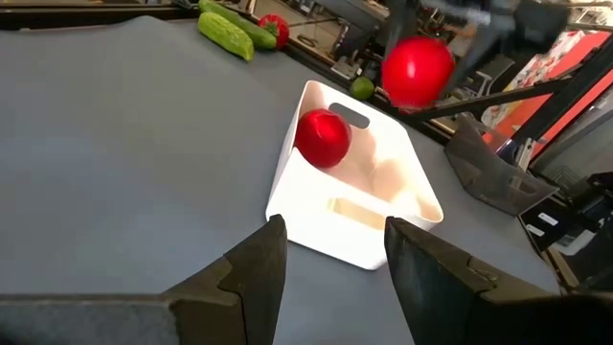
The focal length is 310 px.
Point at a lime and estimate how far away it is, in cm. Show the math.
Pixel: (362, 86)
Opposite edges: (351, 83), (372, 94)
Apparent span = √((372 − 351)² + (94 − 83)²) = 24 px
Physical span ≈ 5.2 cm
Depth = focal length × physical span ÷ apparent span = 310 × 5.2 ÷ 24 = 67.2 cm
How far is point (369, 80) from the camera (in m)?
0.700
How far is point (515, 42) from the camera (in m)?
0.269
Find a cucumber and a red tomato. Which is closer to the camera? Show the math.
Cucumber: at (215, 27), depth ≈ 54.0 cm
Red tomato: at (418, 63), depth ≈ 28.6 cm
Depths: 28.6 < 54.0
Closer to the camera: red tomato
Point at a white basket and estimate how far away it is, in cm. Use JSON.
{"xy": [335, 202], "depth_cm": 23.6}
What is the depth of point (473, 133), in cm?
59.6
